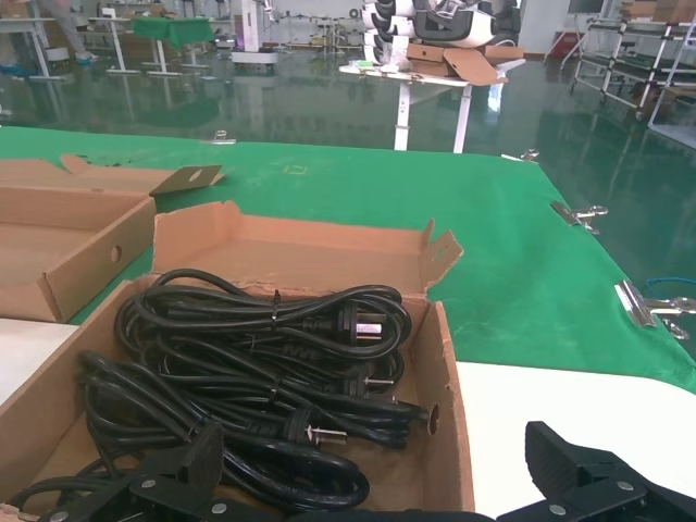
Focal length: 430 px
**Range to the point at (544, 154) in m? Reply in plain English.**
From the lens, the point at (544, 154) is about 3.023 metres away.

**Determine the distance from the point at (27, 489) to the point at (614, 313). [m] Reply in plain English.**
The Euclidean distance from the point at (27, 489) to the point at (614, 313) measures 0.471 metres.

**Let me know the depth of the point at (620, 221). [m] Reply in plain English.**
The image puts the point at (620, 221) at a depth of 2.210 metres.

**The point at (418, 61) vs the point at (49, 470): how much deeper into the scene is the first in m? Reply in plain English.**
Seen from the camera, the point at (418, 61) lies further off than the point at (49, 470) by about 1.357 metres.

**Guess how far the point at (134, 211) is from the lens. [m] Reply in plain English.**
The z-distance from the camera to the point at (134, 211) is 0.460 metres.

**Distance from the point at (544, 154) to the point at (49, 470) in m? Reply in plain English.**
The vector from the point at (49, 470) to the point at (544, 154) has a length of 3.306 metres.

